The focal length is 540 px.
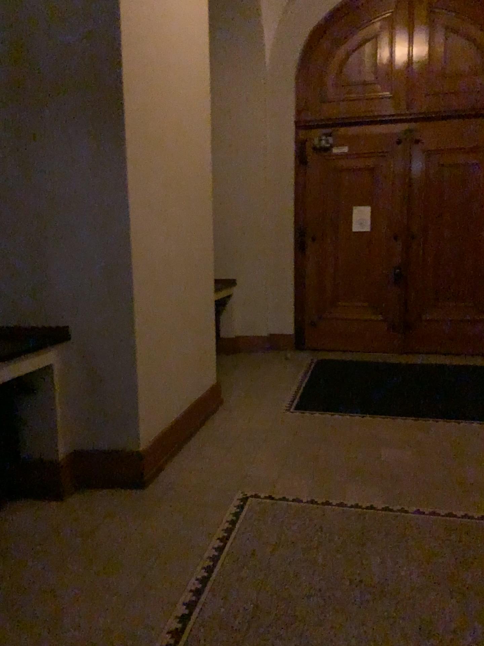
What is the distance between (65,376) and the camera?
3.04 meters

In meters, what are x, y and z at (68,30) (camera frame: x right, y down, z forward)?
(-0.92, -1.52, 2.86)

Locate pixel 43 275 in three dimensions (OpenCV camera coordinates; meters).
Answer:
(-1.13, -0.23, 3.06)

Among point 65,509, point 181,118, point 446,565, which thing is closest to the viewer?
point 446,565

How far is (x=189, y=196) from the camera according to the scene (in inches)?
151

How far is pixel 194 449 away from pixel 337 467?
38.9 inches

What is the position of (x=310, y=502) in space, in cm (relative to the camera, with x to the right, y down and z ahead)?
(37, 101, 290)

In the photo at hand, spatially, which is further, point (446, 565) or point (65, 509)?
point (65, 509)

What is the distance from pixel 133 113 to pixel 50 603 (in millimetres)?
2402

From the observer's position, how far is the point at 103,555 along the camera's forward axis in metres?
2.42

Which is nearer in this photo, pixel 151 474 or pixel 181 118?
pixel 151 474

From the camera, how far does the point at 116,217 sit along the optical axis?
297 centimetres

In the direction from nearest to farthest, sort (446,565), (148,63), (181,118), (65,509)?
(446,565) < (65,509) < (148,63) < (181,118)

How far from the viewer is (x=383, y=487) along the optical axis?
120 inches

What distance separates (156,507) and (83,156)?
6.38 feet

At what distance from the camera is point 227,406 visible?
4.59 metres

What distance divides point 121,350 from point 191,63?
2.10 m

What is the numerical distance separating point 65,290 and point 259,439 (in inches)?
68.1

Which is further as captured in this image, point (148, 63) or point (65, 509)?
point (148, 63)

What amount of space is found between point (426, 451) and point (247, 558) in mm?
1661

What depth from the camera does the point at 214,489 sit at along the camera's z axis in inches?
121

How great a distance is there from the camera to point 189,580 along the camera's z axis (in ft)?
7.34

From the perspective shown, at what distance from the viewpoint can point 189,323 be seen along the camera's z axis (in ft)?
12.8
